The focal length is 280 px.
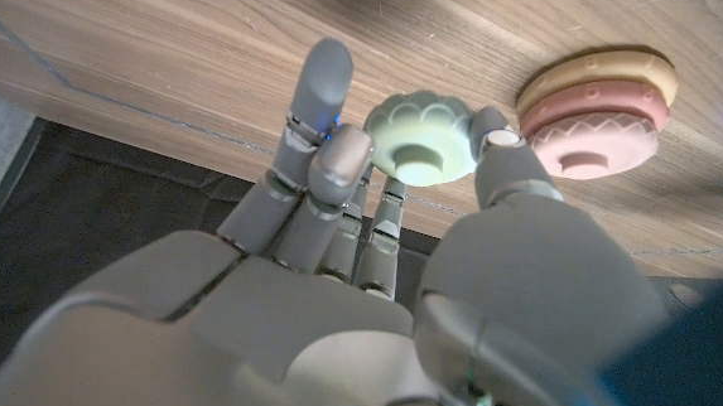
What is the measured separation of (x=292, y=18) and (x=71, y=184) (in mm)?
727

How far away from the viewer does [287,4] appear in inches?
8.21

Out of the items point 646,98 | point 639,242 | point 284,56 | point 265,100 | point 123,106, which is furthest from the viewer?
point 639,242

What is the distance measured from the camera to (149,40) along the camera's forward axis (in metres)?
0.283

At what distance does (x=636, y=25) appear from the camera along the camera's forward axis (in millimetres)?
171

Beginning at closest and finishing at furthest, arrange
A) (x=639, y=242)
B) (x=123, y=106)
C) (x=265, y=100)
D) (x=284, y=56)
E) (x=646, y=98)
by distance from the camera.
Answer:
(x=646, y=98) < (x=284, y=56) < (x=265, y=100) < (x=123, y=106) < (x=639, y=242)

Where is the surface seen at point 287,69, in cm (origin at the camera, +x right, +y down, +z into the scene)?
(-7.3, -12.1, 27.8)

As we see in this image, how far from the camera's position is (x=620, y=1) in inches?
6.34

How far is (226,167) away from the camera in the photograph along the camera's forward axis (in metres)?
0.634

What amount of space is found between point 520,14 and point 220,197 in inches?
26.64

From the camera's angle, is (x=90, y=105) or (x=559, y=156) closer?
(x=559, y=156)

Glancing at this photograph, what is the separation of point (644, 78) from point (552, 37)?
0.197 feet

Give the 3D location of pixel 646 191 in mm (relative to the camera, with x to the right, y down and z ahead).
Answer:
(336, -13, 340)

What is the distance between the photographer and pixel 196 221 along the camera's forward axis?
0.660 m

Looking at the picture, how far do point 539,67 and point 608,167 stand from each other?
8.3 cm

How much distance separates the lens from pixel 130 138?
23.16 inches

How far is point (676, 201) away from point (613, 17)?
309mm

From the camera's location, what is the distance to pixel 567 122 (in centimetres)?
19.3

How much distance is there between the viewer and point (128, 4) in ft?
0.794

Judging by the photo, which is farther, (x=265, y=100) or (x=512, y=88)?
(x=265, y=100)

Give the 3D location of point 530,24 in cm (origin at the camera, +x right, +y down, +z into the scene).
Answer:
(10.8, -10.5, 18.4)

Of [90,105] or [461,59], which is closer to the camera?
[461,59]

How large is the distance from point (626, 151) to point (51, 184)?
0.962 meters
